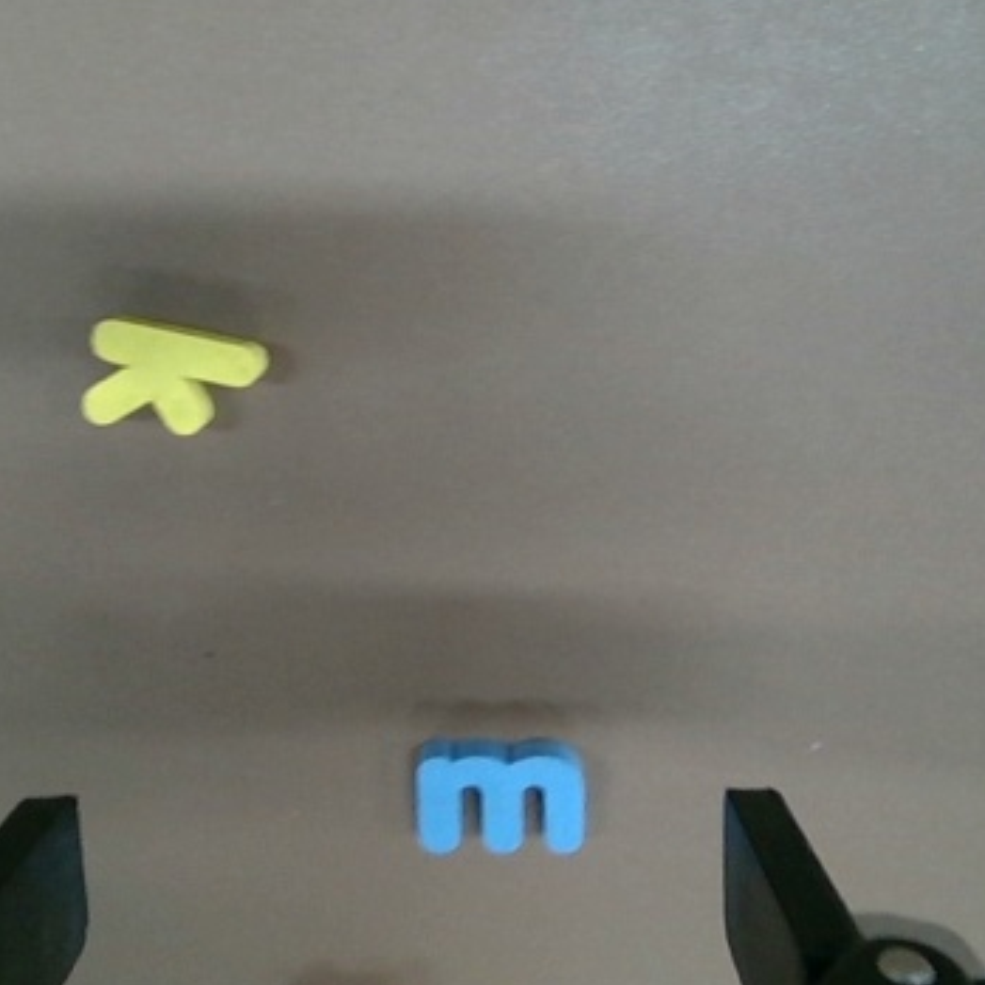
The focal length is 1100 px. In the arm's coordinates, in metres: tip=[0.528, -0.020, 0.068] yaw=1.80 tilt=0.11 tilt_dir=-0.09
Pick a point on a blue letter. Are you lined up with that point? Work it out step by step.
Blue letter: at (498, 800)
Where the gripper would land: (432, 622)
Error right in the image ≈ 0.014 m
Error up in the image ≈ -0.039 m
Image right, in the arm's axes = (cos(yaw), sin(yaw)) = (cos(1.80), sin(1.80)) = (-0.227, 0.974)
Image up, in the arm's axes = (-sin(yaw), cos(yaw)) = (-0.974, -0.227)
Move = error right × image right + error up × image up = 0.014 × (-0.227, 0.974) + (-0.039) × (-0.974, -0.227) = (0.035, 0.022) m
Target = tip + move = (0.528, -0.020) + (0.035, 0.022) = (0.563, 0.002) m
Length of the move = √(0.035² + 0.022²) = 0.041 m
Lined up (within 0.02 m)? 0.041 ≥ 0.02, so no
